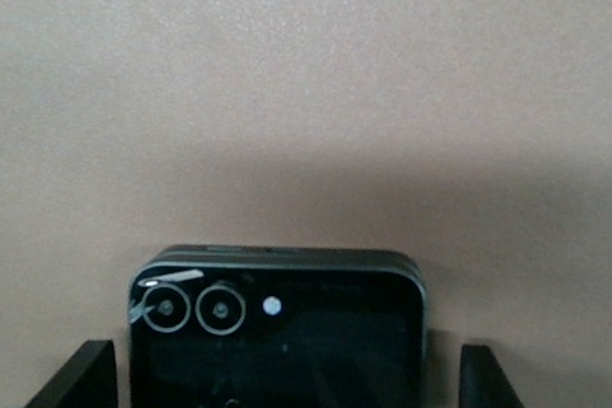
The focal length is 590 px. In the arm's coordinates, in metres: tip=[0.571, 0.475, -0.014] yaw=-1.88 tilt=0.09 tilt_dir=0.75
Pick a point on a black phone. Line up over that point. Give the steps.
Black phone: pixel (278, 387)
Where the gripper would land: (293, 358)
Gap right in the picture ≈ 0.000 m
Gap up in the picture ≈ 0.005 m, ignoring height (the point only appears below the landing spot because of the viewpoint)
Picture right, in the arm's axes = (cos(yaw), sin(yaw)) = (cos(-1.88), sin(-1.88)) = (-0.304, -0.953)
Picture up, in the arm's axes = (-sin(yaw), cos(yaw)) = (0.953, -0.304)
Move = gap right × picture right + gap up × picture up = 0.000 × (-0.304, -0.953) + 0.005 × (0.953, -0.304) = (0.005, -0.002) m
Target = tip + move = (0.571, 0.475) + (0.005, -0.002) = (0.576, 0.473) m
Length of the move = √(0.005² + (-0.002)²) = 0.005 m
Lined up to begin with (within 0.02 m)? 0.005 < 0.02, so yes
